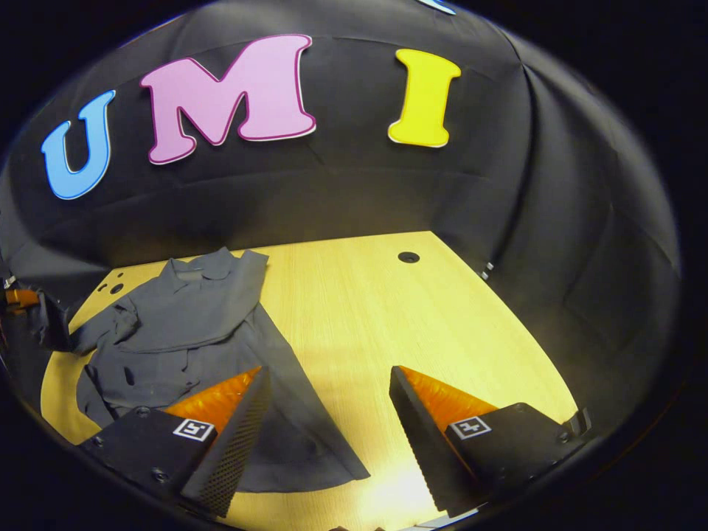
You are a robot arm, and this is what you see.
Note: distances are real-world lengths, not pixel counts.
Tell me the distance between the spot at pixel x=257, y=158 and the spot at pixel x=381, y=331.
17.2 inches
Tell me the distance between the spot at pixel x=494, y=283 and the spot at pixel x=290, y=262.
26.8 inches
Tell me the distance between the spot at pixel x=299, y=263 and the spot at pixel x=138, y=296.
17.0 inches
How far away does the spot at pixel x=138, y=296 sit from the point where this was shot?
15.6 inches
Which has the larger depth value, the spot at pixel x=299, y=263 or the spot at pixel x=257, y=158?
the spot at pixel x=299, y=263
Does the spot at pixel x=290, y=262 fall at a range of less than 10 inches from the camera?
no
